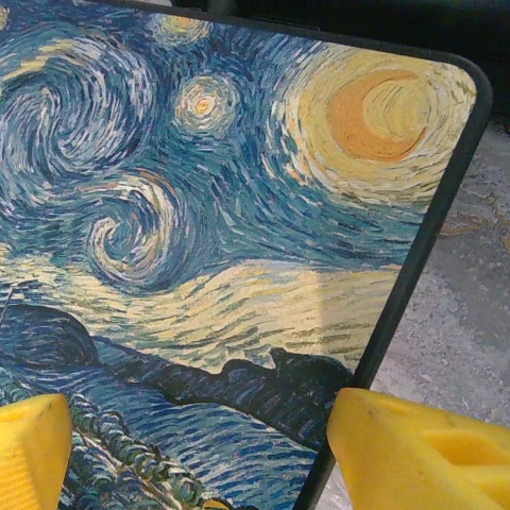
**Where do I need to move, side to side and up and down, to be pointing at the starry-night painted box seen at <179, 211>? Round it. Spell it out.**
left by one centimetre; up by three centimetres

**How far must I push the gripper forward so the fingertips line up with the starry-night painted box seen at <179, 211>? Round it. Spell it out.**
four centimetres

